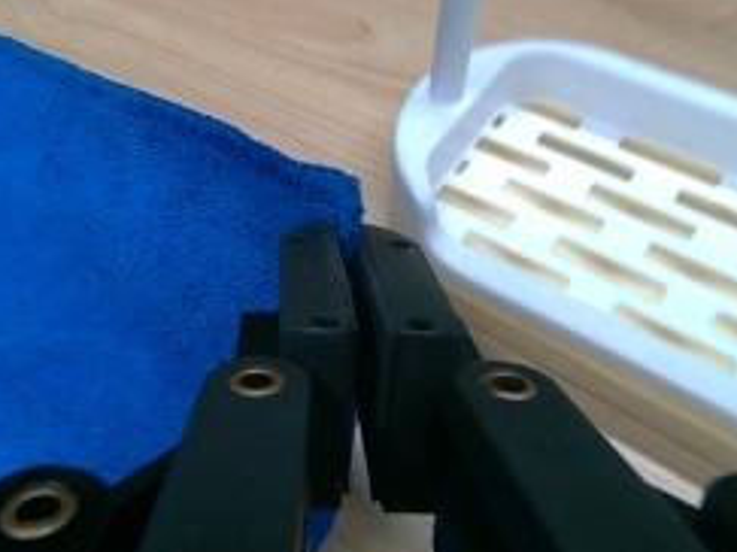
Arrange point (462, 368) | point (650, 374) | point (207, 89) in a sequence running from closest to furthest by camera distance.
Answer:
point (462, 368)
point (650, 374)
point (207, 89)

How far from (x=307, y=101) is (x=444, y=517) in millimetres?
132

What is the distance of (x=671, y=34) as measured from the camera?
0.200m

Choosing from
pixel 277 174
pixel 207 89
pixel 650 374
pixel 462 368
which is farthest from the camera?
pixel 207 89

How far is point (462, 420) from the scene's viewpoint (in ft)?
0.230

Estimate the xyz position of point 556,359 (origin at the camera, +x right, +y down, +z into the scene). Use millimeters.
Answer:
(36, 16, 134)

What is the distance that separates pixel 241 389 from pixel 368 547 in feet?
0.202

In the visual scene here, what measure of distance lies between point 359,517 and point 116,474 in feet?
0.145

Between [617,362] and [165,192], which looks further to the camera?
[165,192]

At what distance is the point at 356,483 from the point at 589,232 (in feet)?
0.236

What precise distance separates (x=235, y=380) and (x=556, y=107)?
12.2 cm

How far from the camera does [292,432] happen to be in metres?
0.064

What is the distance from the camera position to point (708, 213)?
0.147 m

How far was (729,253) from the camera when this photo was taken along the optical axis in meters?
0.142

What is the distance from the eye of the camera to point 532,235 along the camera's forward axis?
14.3 centimetres

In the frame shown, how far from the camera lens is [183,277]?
0.137 meters

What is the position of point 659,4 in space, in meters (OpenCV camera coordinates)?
(0.087, -0.083, 0.208)

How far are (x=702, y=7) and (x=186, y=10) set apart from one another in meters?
0.158

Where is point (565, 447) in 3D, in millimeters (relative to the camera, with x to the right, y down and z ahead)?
(18, 16, 64)

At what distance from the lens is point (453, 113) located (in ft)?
0.475

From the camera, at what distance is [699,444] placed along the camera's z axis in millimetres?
127

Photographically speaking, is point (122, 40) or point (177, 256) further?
point (122, 40)

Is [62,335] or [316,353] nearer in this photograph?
[316,353]
